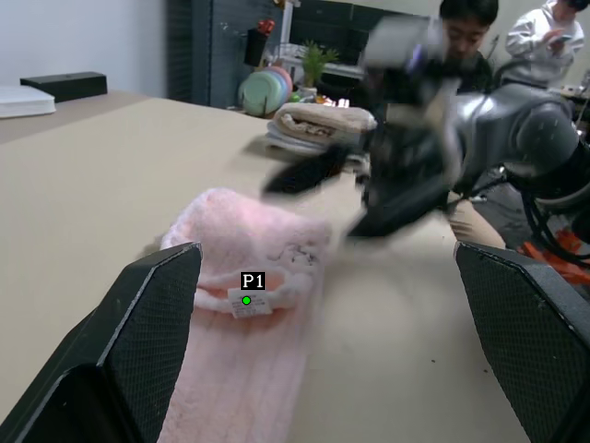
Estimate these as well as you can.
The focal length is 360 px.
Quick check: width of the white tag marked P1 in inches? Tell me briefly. Approximately 1.0 inches.
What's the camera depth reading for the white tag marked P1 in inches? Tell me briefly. Maybe 9.5 inches.
